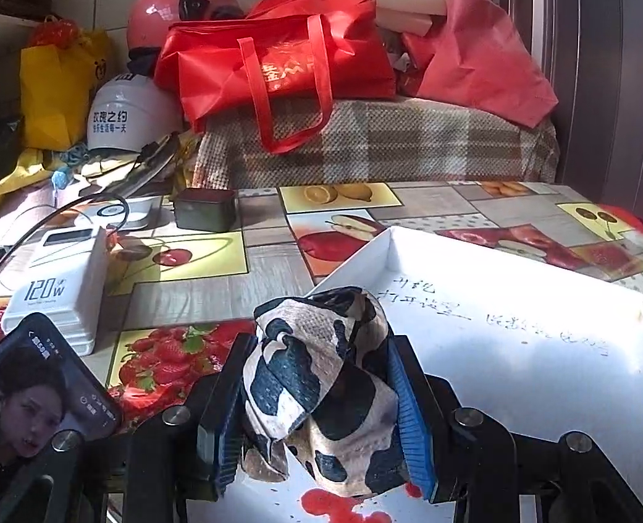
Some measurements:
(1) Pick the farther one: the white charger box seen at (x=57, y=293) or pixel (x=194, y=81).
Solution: pixel (x=194, y=81)
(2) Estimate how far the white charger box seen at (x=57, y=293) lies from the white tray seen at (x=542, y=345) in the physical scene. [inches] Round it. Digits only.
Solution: 14
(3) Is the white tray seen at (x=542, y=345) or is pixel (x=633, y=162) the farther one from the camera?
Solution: pixel (x=633, y=162)
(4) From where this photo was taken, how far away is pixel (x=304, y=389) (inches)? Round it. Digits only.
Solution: 3
